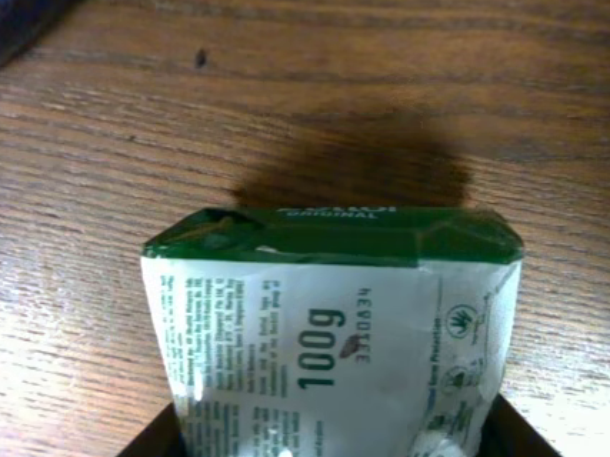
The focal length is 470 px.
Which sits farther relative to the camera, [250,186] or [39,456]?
[39,456]

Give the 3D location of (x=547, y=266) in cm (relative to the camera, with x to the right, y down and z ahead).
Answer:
(4.8, 0.7, 8.7)

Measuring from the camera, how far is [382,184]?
0.09 meters

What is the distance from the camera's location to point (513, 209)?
0.09 meters

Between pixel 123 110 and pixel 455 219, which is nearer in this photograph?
pixel 455 219

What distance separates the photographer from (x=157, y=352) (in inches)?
4.10

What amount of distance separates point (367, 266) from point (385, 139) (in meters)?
0.03

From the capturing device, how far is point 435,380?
64 millimetres

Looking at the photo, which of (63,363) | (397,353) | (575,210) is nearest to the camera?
(397,353)

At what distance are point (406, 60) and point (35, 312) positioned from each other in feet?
0.31

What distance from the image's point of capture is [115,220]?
97 mm

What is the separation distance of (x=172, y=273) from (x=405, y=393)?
0.121 feet

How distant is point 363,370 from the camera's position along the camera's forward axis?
6.5cm

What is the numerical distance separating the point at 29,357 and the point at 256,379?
70mm

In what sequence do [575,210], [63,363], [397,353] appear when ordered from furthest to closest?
1. [63,363]
2. [575,210]
3. [397,353]

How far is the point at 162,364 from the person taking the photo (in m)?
0.10

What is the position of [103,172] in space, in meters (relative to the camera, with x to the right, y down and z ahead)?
(-0.039, -0.011, 0.094)

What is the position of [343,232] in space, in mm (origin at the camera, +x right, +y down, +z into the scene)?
(6, 1, 68)

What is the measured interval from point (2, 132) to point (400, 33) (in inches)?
3.10

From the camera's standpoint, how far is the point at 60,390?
110 millimetres

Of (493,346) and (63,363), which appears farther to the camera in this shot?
(63,363)

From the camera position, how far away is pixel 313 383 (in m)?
0.07
